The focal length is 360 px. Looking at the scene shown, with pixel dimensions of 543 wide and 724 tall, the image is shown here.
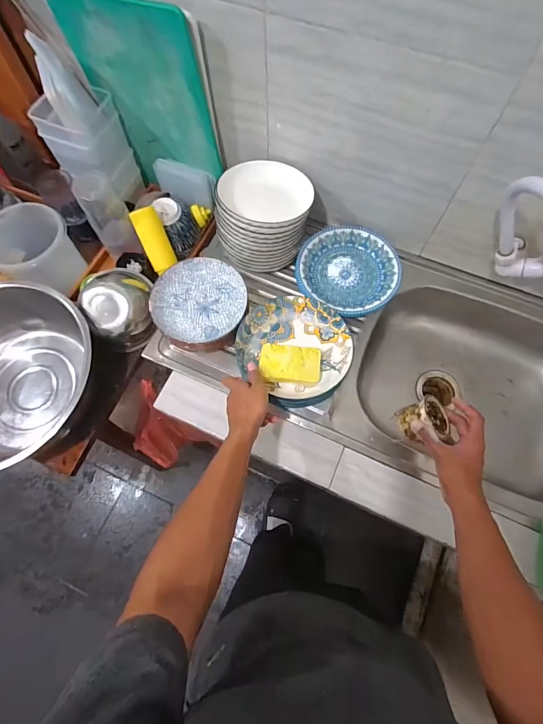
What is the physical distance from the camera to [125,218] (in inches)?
31.30

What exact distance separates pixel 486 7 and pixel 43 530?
1848 mm

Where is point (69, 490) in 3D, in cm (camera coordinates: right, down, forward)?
(-77.9, 49.3, 139.7)

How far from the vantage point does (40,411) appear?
81.9 centimetres

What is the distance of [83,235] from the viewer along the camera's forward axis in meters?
0.95

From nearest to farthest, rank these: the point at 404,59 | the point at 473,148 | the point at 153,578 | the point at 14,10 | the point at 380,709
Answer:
the point at 380,709, the point at 153,578, the point at 404,59, the point at 473,148, the point at 14,10

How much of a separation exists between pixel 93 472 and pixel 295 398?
3.672ft

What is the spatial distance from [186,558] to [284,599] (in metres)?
0.26

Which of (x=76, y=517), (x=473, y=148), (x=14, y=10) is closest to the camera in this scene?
(x=473, y=148)

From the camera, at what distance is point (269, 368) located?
2.222 feet

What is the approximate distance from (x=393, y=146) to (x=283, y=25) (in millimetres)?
263

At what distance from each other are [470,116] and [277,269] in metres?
0.44

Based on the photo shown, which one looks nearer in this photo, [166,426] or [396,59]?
[396,59]

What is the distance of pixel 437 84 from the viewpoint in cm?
55.0

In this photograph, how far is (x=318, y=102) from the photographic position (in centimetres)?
64.9

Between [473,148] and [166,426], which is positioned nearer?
[473,148]

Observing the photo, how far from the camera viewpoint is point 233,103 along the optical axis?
0.71m

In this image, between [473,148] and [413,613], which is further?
[413,613]

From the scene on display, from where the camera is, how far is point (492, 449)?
849 mm

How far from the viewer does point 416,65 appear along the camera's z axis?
54.2 centimetres

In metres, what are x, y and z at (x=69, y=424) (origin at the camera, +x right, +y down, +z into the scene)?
(-0.432, 0.134, 0.775)

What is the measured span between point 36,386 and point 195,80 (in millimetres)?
711

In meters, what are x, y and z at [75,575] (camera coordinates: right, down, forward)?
(-0.729, 0.792, 1.349)
